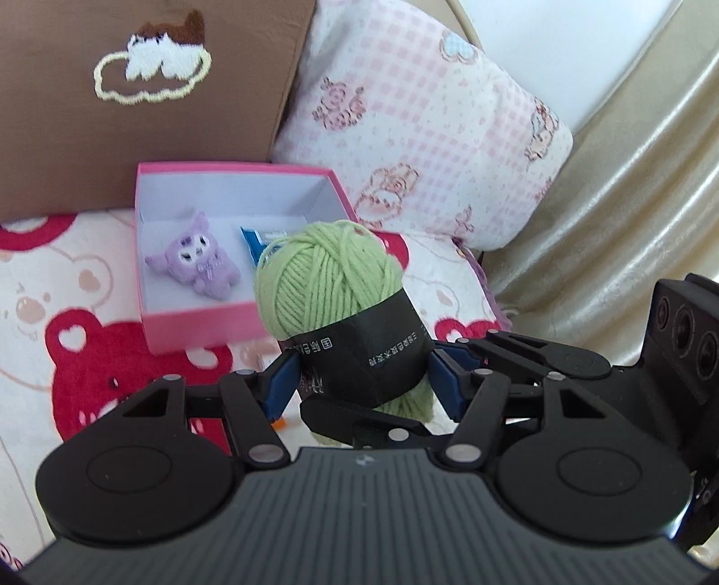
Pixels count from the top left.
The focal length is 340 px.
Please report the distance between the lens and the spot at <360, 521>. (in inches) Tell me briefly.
The depth of the spot at <360, 521> is 1.7 in.
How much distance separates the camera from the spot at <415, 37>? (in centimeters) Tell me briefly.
Along the camera's viewing axis, the spot at <415, 37> is 38.0 cm out.
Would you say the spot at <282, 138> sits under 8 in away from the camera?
No.
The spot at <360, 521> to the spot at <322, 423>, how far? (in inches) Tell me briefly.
The straight-line distance between the spot at <360, 521> and the spot at <322, 423> is 3.5 in.
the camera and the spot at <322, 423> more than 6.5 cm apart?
Yes.
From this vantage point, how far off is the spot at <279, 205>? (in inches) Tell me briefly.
Seen from the camera, the spot at <279, 205> lies at a depth of 20.3 in.
